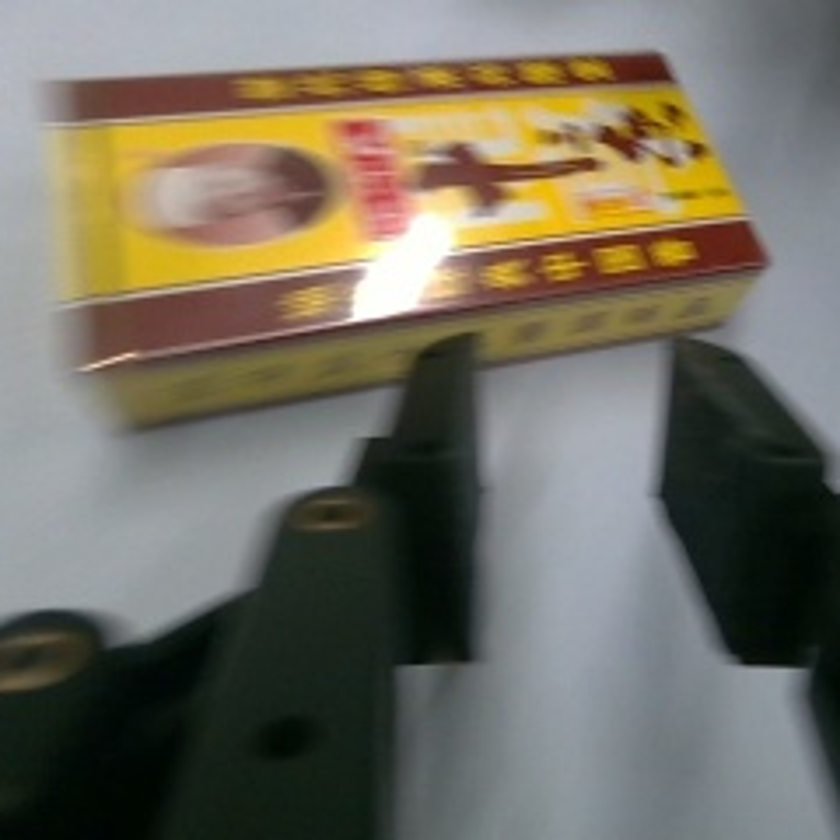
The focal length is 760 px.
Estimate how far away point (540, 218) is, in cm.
13.8
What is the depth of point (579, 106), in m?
0.15
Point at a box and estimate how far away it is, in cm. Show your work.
Pixel: (323, 218)
Edges: (66, 254), (744, 217)
Span in pixels = √((744 − 66)² + (254 − 217)²) = 679 px
Real span ≈ 11.9 cm
Distance = focal length × real span ÷ span in pixels = 760 × 11.9 ÷ 679 = 13.3 cm
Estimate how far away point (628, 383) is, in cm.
15.6
